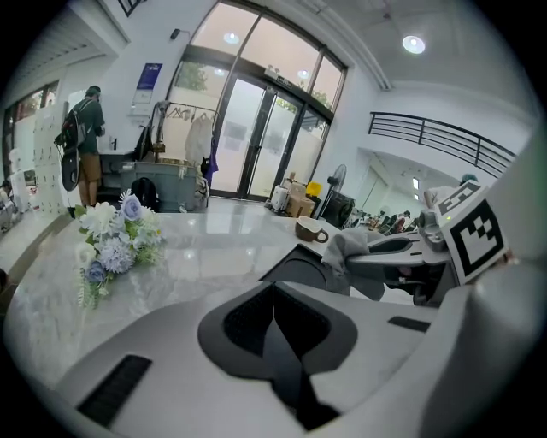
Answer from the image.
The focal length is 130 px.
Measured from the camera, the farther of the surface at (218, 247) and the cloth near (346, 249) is the surface at (218, 247).
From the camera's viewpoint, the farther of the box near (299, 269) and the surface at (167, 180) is the surface at (167, 180).
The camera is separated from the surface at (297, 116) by 2.38 meters.
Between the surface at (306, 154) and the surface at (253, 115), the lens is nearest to the surface at (253, 115).
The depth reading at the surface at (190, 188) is 1.63 meters.
